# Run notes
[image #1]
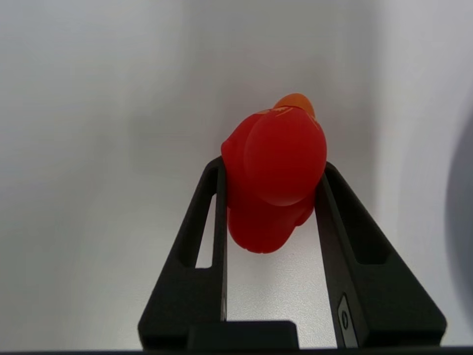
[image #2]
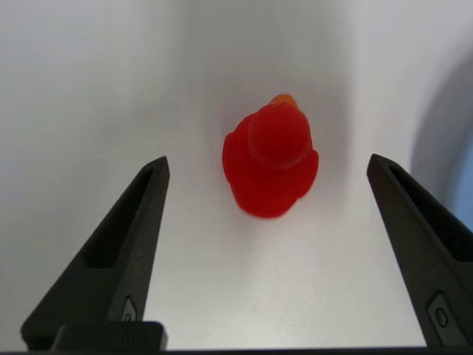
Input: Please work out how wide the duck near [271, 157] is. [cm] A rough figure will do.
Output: About 5 cm.
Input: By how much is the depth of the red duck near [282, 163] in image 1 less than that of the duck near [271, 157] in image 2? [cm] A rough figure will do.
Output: 3 cm.
